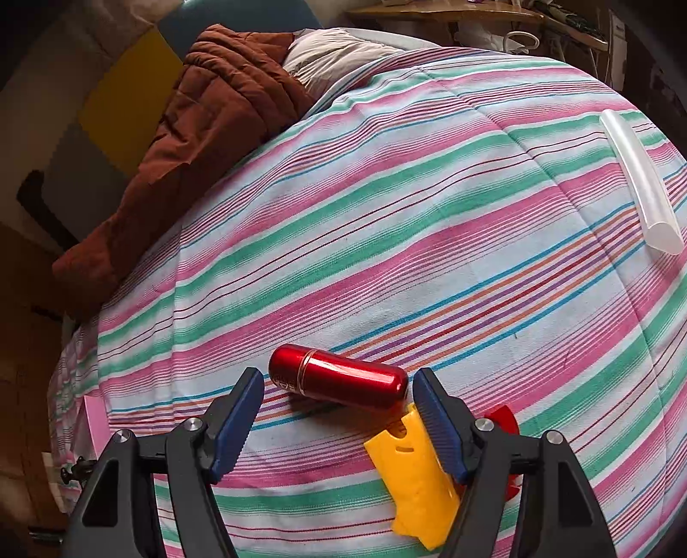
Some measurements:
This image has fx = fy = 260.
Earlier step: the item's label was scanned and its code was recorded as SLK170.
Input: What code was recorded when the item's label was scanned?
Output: SLK170
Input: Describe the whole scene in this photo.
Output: A black two-fingered gripper reaches over a surface covered with a striped cloth in pink, green, white and blue. A shiny red cylinder with rounded ends lies near the gripper's fingers, with yellow and red pieces close by and a translucent whitish tube off to the right. A bundled reddish-brown padded fabric and some furniture are in the background.
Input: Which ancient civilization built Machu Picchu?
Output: The Inca
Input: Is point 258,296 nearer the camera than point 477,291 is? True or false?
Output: false
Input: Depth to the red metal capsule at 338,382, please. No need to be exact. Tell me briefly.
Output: Depth: 5in.
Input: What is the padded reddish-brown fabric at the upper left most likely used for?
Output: Keeping someone warm
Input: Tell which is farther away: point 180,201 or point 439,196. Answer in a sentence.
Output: That would be point 180,201.
